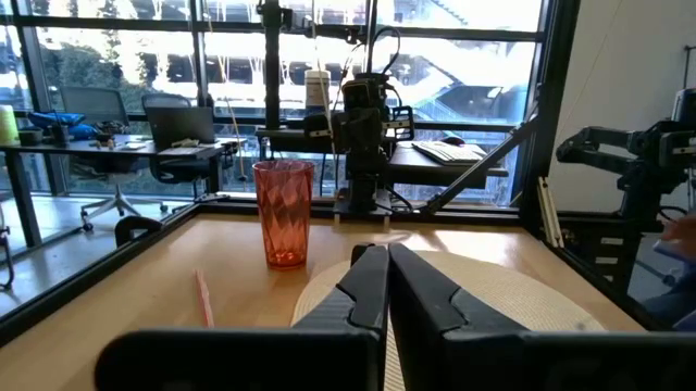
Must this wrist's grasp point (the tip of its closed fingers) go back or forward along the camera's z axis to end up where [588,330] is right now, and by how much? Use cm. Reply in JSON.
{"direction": "forward", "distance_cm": 30.4}

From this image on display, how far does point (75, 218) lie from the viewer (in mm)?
3121

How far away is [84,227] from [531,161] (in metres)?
3.484

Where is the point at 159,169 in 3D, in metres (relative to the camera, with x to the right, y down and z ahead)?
(-1.431, -0.218, 2.612)

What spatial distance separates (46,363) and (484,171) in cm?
76.7

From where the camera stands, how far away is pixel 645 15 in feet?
6.687

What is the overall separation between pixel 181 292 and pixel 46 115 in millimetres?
2770

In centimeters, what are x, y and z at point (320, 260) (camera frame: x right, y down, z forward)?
(-5.1, 10.0, 57.9)

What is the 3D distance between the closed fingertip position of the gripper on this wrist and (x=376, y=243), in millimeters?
548

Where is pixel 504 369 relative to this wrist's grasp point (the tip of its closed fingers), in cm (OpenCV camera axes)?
(0.7, 0.0, -7.0)

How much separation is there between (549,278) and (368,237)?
313 mm

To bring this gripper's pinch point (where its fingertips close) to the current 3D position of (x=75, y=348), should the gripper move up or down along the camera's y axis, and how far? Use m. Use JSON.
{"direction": "down", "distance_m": 0.133}

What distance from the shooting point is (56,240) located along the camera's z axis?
2.739 m

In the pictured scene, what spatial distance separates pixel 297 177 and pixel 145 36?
347.4 centimetres

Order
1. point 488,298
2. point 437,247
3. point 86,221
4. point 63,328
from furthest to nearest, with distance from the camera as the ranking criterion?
point 86,221 > point 437,247 > point 488,298 > point 63,328

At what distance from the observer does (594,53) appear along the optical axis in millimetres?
2096

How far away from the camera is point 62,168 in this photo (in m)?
3.389

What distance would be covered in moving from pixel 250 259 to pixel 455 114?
3.071 m

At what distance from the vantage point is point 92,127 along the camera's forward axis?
8.716ft

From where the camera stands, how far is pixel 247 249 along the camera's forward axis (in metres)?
0.610

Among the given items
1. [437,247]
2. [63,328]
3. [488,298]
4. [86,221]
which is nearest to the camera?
[63,328]

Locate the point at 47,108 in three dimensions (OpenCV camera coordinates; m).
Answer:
(-2.901, -0.870, 3.323)

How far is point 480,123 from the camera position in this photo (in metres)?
3.306

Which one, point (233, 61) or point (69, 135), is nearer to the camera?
point (69, 135)

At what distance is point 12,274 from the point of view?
2185 millimetres

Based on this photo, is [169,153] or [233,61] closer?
[169,153]

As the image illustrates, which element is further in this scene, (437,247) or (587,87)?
(587,87)
